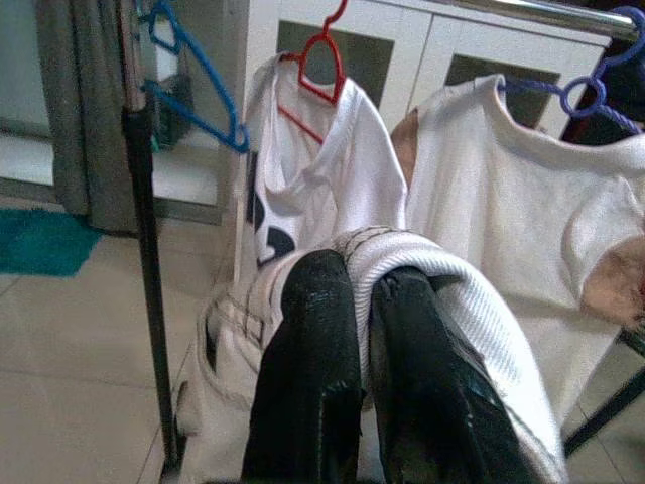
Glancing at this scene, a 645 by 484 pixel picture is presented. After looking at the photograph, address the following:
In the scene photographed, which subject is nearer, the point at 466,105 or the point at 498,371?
the point at 498,371

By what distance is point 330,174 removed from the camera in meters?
0.433

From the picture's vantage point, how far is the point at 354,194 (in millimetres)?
414

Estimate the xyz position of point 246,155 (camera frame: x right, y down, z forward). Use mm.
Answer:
(-95, -103, 492)

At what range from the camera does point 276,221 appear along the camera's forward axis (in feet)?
1.573

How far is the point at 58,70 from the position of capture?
106.6 cm

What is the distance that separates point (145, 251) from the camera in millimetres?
495

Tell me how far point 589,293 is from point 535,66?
0.575 meters

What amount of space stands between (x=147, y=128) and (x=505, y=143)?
0.408 metres

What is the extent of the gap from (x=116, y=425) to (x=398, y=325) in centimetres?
98.8

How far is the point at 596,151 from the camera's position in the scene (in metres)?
0.439

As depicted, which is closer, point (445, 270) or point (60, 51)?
point (445, 270)

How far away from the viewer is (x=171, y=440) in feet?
2.455

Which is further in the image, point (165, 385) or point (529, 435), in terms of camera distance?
point (165, 385)

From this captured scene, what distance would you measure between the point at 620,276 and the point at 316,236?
345 mm

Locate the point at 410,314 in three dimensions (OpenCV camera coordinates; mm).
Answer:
(14, 12, 70)

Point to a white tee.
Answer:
[523, 242]

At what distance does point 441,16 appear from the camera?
794 mm

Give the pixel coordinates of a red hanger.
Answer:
(325, 72)
